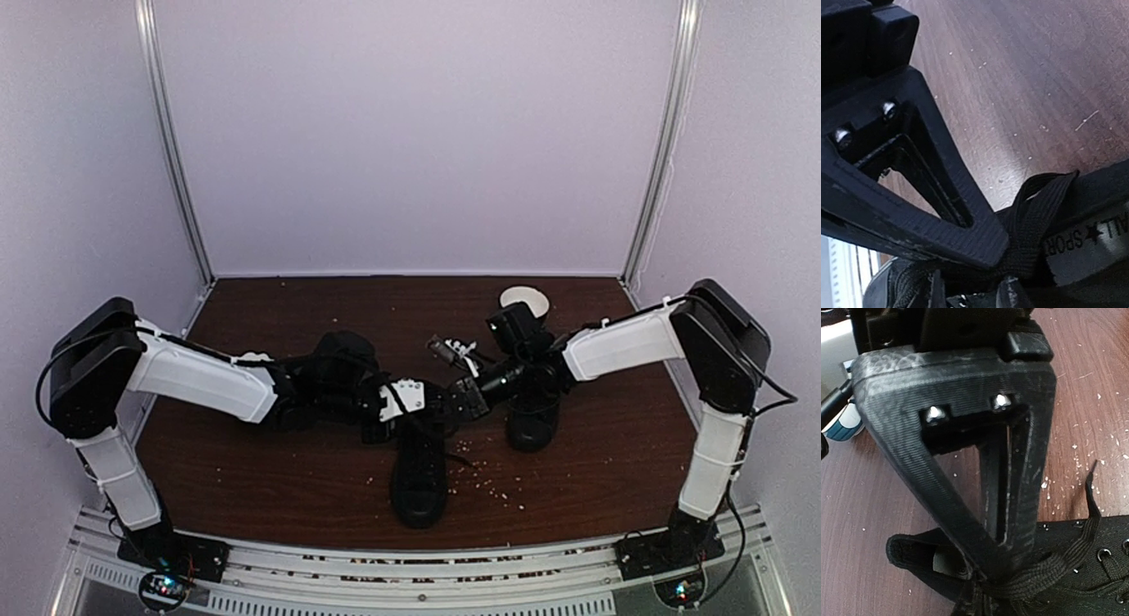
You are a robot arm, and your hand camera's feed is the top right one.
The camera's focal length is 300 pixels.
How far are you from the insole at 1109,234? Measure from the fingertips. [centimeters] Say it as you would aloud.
seven centimetres
